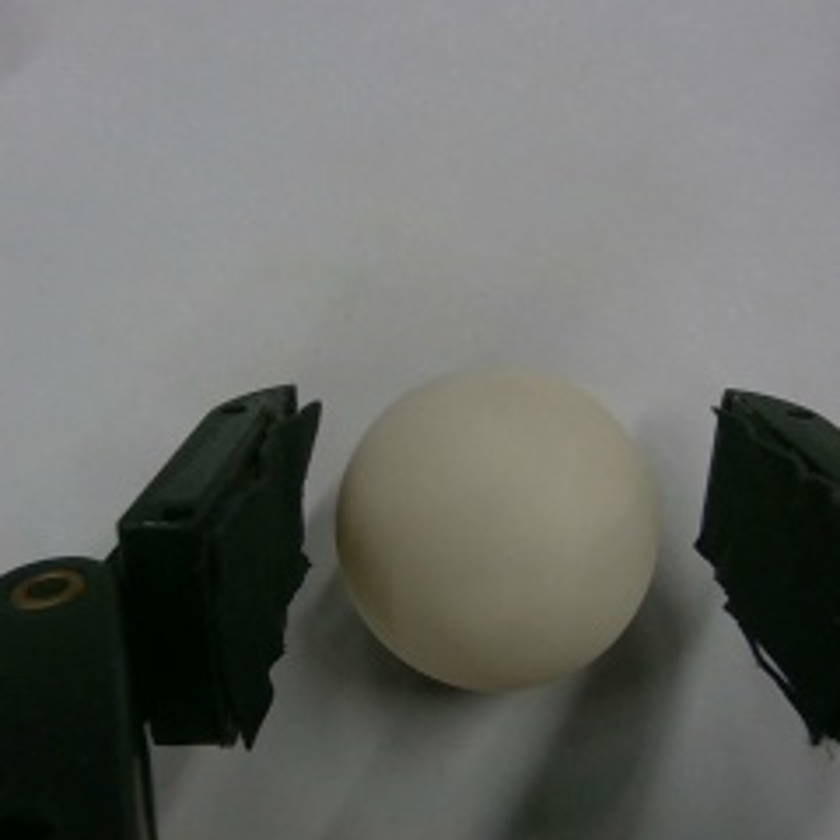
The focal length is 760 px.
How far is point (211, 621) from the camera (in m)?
0.067
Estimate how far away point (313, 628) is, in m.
0.110
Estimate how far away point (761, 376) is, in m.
0.129
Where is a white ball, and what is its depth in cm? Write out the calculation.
Location: (498, 530)
Opposite edges: (498, 369), (498, 691)
Apparent size = 691 - 369 = 322 px
Real size ≈ 3.6 cm
Distance = focal length · real size / apparent size = 760 · 3.6 / 322 = 8.5 cm
